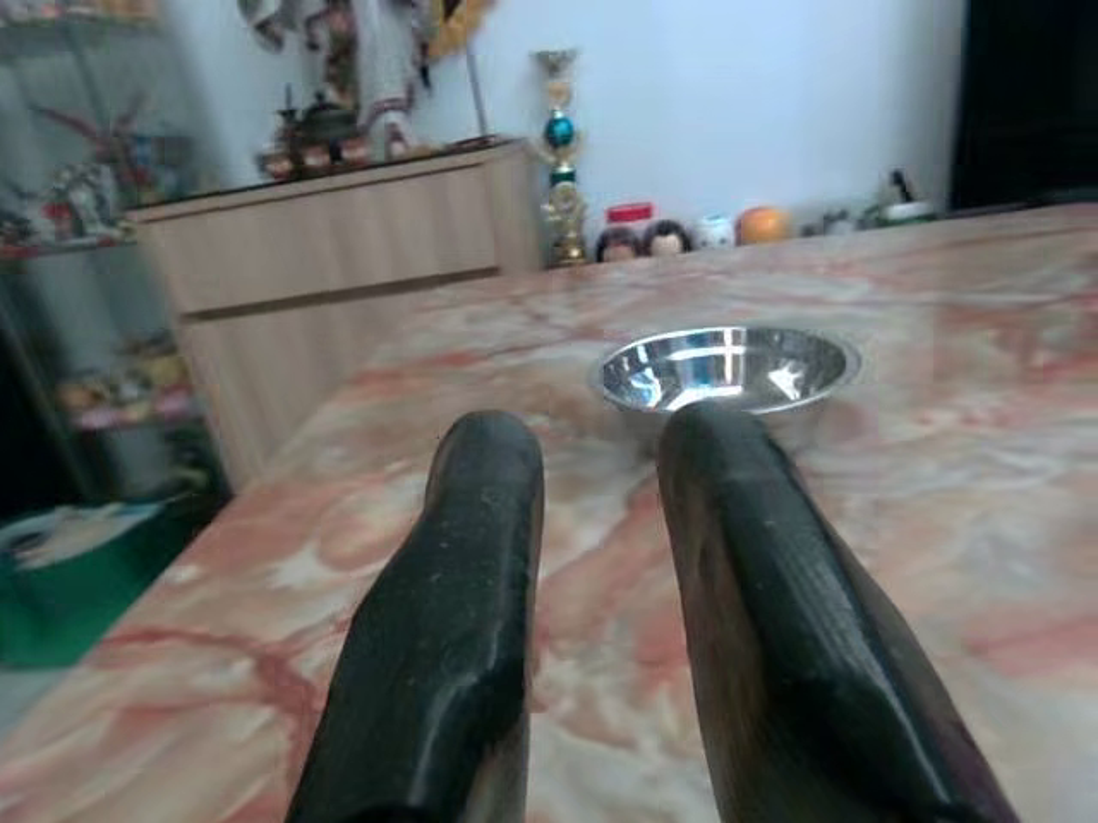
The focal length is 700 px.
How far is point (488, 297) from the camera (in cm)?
82.4
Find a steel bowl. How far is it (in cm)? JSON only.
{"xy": [728, 367], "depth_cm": 42.4}
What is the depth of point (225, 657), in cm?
29.0
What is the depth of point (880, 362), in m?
0.479
